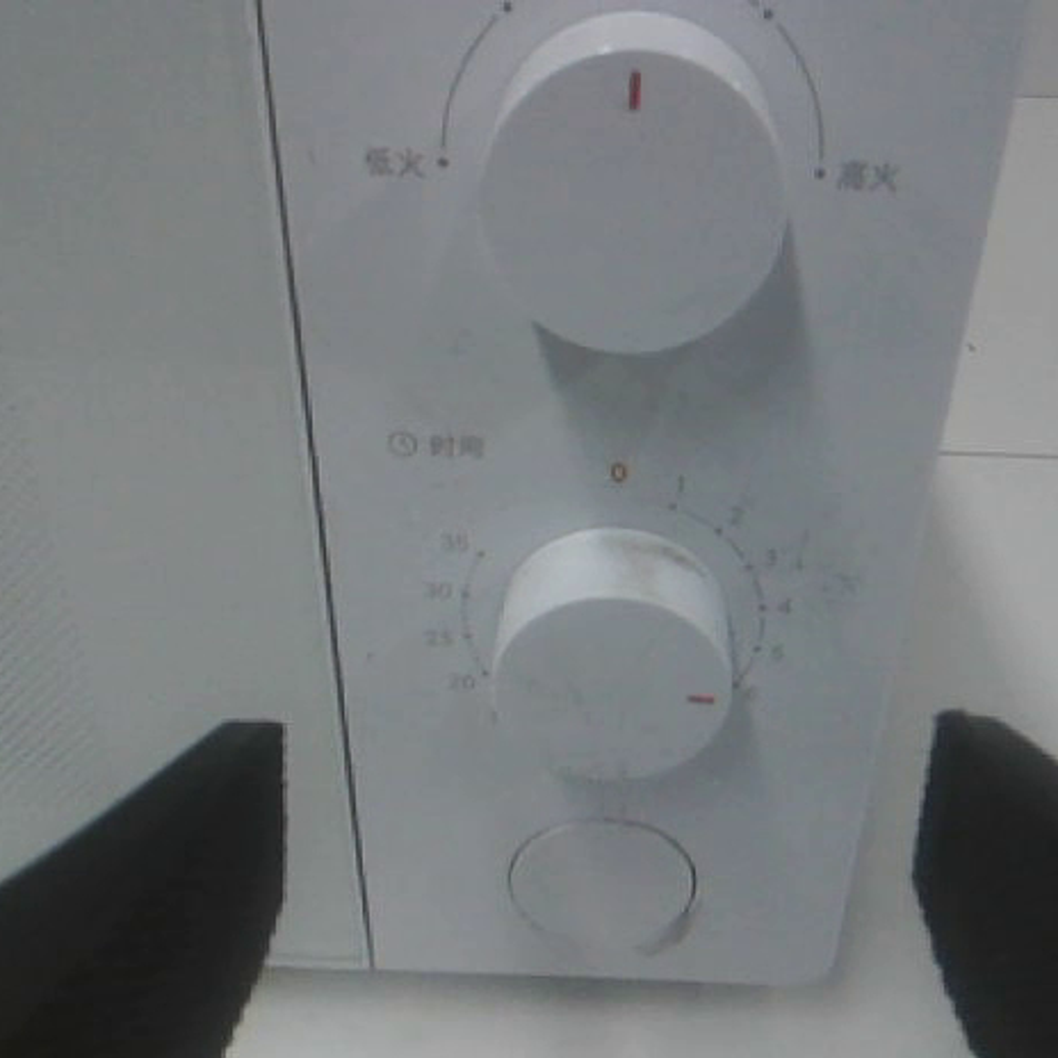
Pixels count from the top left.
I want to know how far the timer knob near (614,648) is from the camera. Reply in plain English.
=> The camera sees the timer knob near (614,648) at a depth of 6.8 inches.
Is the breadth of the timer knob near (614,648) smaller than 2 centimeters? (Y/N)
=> N
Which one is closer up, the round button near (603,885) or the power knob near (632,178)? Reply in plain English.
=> For the round button near (603,885) versus the power knob near (632,178), closer to the camera is the power knob.
